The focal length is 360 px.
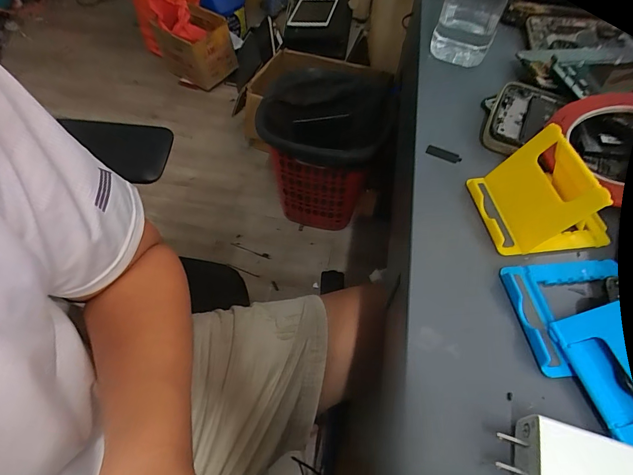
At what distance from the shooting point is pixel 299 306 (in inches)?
19.78

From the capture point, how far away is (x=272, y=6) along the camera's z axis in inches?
67.10

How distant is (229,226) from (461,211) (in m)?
0.96

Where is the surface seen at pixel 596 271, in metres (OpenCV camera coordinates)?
(0.185, 0.022, 0.240)

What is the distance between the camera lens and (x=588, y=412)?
195 millimetres

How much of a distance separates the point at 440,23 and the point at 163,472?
1.354 feet

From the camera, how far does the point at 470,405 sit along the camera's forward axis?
0.642 ft

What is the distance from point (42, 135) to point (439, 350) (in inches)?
10.80

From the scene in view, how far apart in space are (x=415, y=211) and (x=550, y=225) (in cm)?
8.5

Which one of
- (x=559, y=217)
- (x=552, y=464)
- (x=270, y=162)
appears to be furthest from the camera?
(x=270, y=162)

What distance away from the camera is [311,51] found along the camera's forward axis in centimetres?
126.7

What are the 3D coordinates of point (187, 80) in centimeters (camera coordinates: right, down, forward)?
(-55.3, -67.1, 155.2)

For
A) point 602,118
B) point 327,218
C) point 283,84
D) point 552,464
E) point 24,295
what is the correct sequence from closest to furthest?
point 552,464
point 24,295
point 602,118
point 283,84
point 327,218

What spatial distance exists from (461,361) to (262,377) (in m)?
0.28

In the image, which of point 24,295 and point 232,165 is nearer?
point 24,295

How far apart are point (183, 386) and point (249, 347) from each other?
0.19m

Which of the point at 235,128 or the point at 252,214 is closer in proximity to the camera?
the point at 252,214

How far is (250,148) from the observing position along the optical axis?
134.7cm

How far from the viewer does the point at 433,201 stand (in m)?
0.27

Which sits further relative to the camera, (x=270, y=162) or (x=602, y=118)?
(x=270, y=162)

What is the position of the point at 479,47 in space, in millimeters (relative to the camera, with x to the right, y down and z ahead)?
(155, -181, 346)

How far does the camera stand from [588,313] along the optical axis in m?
0.21

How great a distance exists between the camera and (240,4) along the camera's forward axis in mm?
1508
